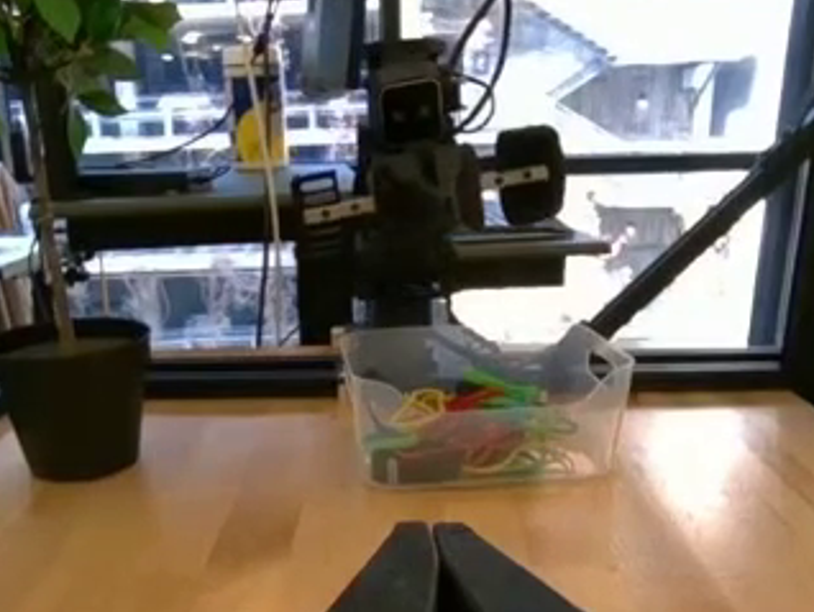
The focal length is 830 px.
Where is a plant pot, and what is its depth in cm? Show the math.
Location: (70, 387)
Edges: (6, 409), (143, 392)
Size in pixels = √((143 − 6)² + (409 − 392)²) = 138 px
Actual size ≈ 9.6 cm
Depth = focal length × actual size / size in pixels = 830 × 9.6 / 138 = 57.7 cm
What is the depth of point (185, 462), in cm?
63.9
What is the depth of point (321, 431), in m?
0.691
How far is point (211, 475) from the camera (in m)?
0.611
